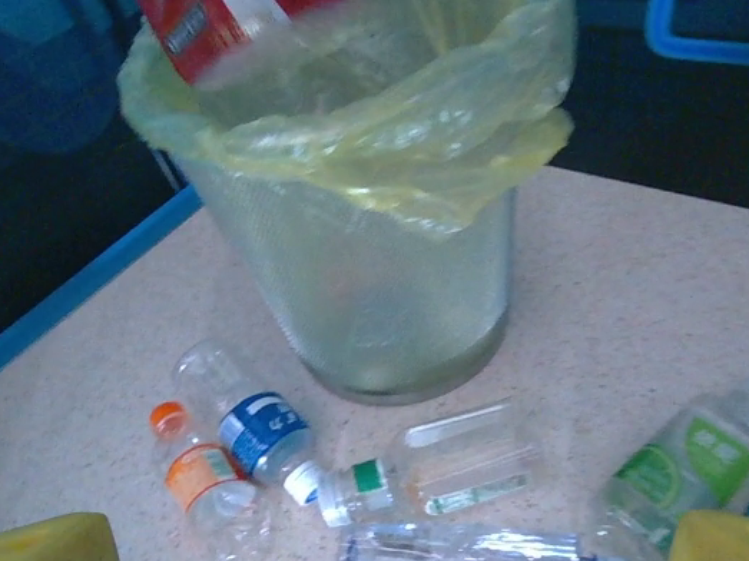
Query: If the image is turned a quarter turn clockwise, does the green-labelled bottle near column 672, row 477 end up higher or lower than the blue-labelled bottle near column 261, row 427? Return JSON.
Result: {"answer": "lower"}
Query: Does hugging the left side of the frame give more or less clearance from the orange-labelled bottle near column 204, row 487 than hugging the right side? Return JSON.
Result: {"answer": "less"}
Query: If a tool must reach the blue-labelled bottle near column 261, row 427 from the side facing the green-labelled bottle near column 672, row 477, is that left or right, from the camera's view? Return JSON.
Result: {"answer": "right"}
